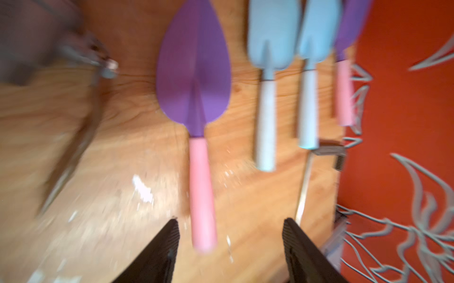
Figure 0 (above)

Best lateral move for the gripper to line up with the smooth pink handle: right.
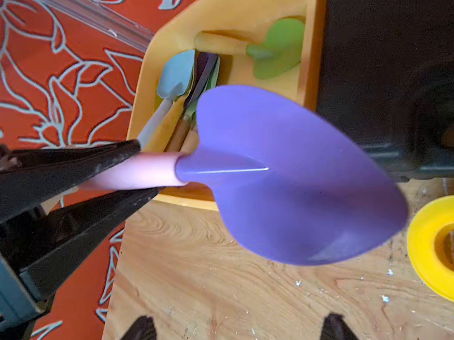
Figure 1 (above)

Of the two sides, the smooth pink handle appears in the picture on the left.
